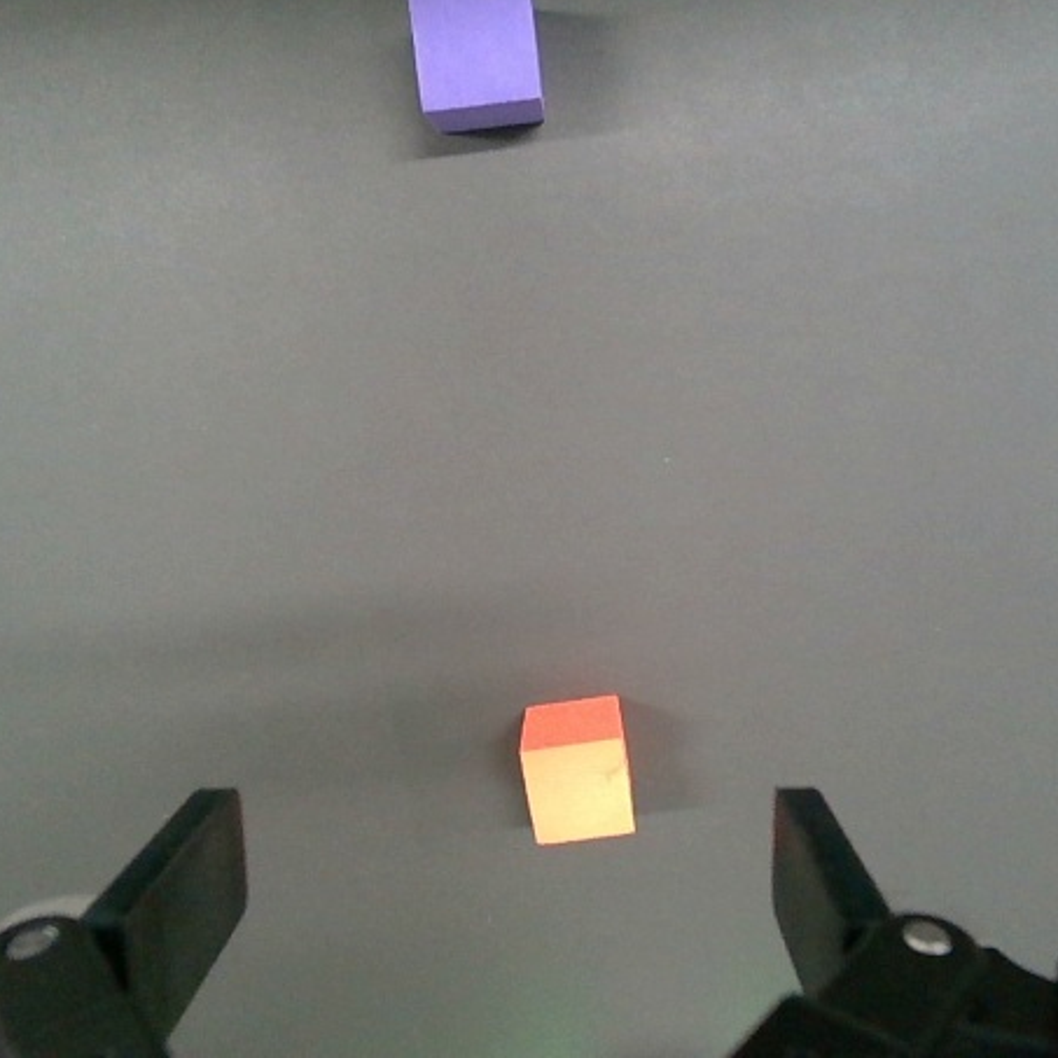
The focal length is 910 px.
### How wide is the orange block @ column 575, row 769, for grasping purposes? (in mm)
66 millimetres.

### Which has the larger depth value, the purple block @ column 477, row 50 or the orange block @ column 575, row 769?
The orange block.

